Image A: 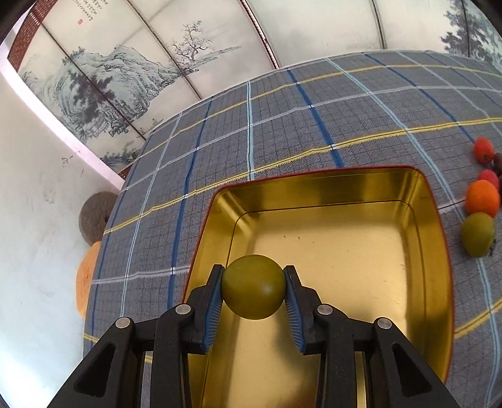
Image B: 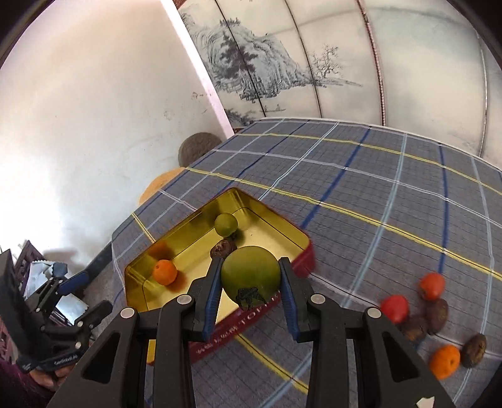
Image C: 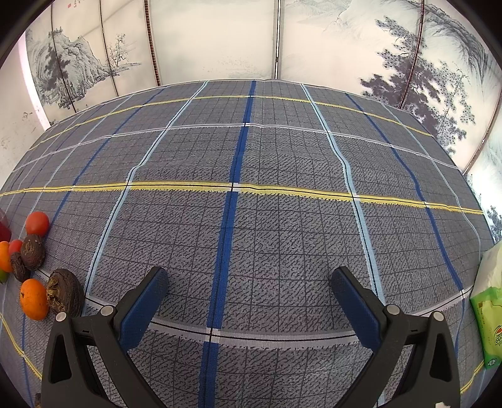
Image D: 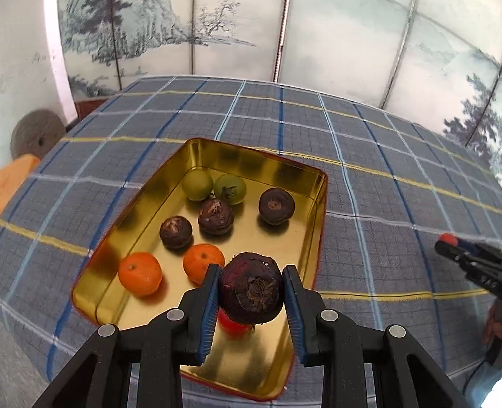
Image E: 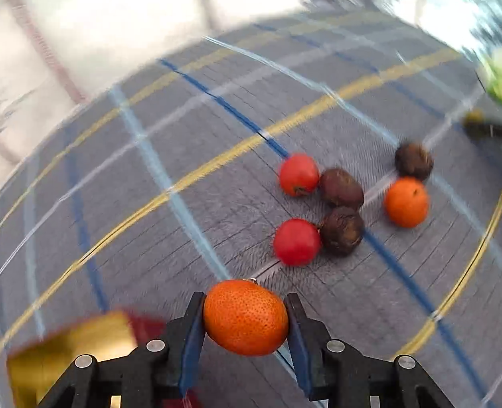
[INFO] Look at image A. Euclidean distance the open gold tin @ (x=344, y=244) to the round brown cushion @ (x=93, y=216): 1612 mm.
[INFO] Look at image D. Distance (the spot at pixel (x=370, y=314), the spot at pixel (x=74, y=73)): 1881 mm.
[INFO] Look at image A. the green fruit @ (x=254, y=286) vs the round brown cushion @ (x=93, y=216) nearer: The green fruit.
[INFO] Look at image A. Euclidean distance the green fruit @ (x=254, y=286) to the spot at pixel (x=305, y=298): 26 mm.
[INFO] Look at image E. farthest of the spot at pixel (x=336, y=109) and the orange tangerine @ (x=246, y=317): The spot at pixel (x=336, y=109).
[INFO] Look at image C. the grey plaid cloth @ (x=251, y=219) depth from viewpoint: 136 mm.
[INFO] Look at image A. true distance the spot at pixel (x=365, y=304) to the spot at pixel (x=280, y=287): 79 mm.
